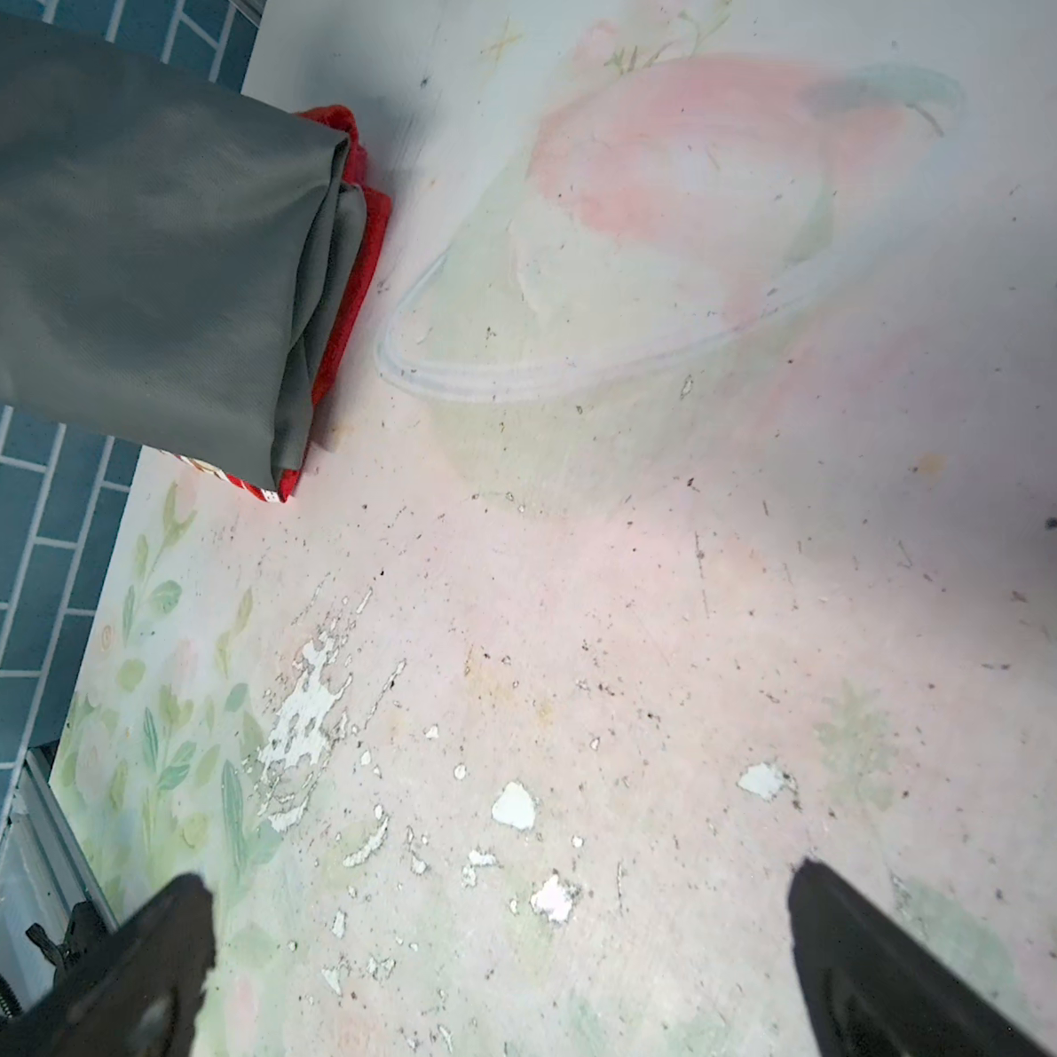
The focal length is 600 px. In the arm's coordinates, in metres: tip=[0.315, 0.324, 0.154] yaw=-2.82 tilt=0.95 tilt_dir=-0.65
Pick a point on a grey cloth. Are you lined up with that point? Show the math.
Grey cloth: pixel (113, 282)
Where the gripper would land if lowered vertically: (741, 806)
Error right in the image ≈ -0.244 m
Error up in the image ≈ 0.231 m
Image right, in the arm's axes = (cos(yaw), sin(yaw)) = (cos(-2.82), sin(-2.82)) = (-0.949, -0.316)
Image up, in the arm's axes = (-sin(yaw), cos(yaw)) = (0.316, -0.949)
Move = error right * image right + error up * image up = -0.244 * (-0.949, -0.316) + 0.231 * (0.316, -0.949) = (0.305, -0.142) m
Target = tip + move = (0.315, 0.324) + (0.305, -0.142) = (0.620, 0.182) m
Length of the move = sqrt(0.305^2 + (-0.142)^2) = 0.336 m
Lined up (within 0.02 m)? 0.336 >= 0.02, so no
